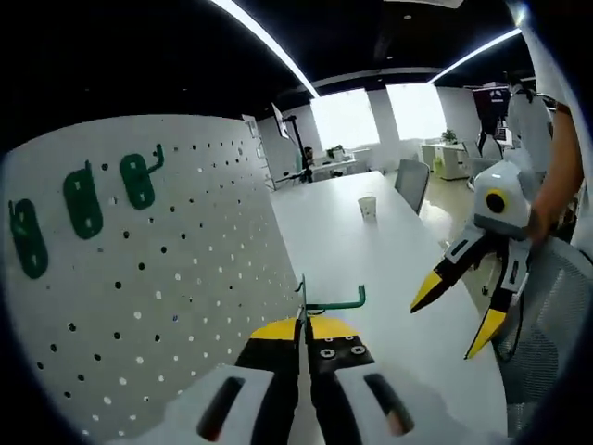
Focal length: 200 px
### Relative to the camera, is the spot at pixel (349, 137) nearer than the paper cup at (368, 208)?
no

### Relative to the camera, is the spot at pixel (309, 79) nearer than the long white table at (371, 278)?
no

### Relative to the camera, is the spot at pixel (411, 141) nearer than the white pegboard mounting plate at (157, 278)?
no

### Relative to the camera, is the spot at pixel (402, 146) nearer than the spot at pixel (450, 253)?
no

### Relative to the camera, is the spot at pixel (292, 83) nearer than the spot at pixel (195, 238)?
no

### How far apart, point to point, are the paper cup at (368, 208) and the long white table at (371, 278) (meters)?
about 0.33 metres

